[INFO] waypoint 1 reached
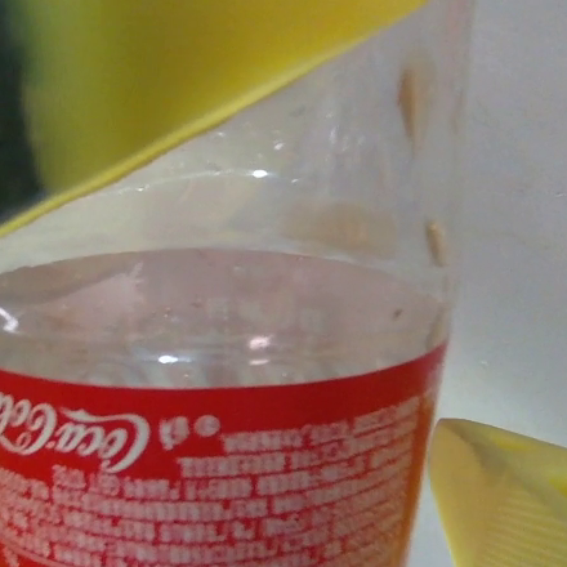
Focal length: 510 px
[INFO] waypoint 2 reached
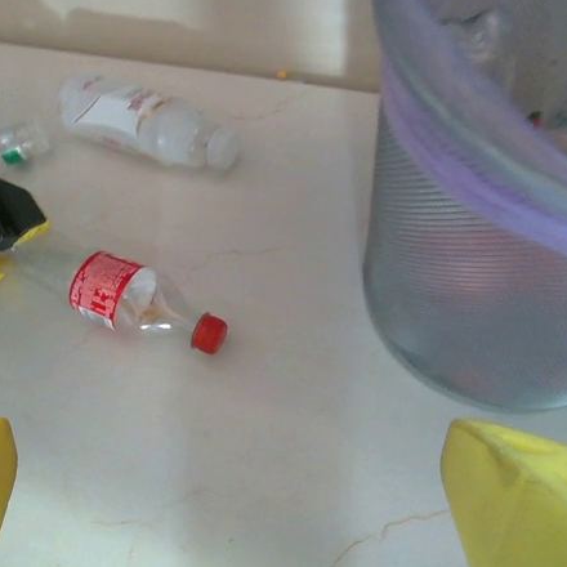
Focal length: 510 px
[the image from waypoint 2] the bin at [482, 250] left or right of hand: Right.
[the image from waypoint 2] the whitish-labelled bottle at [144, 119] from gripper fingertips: 17 inches.
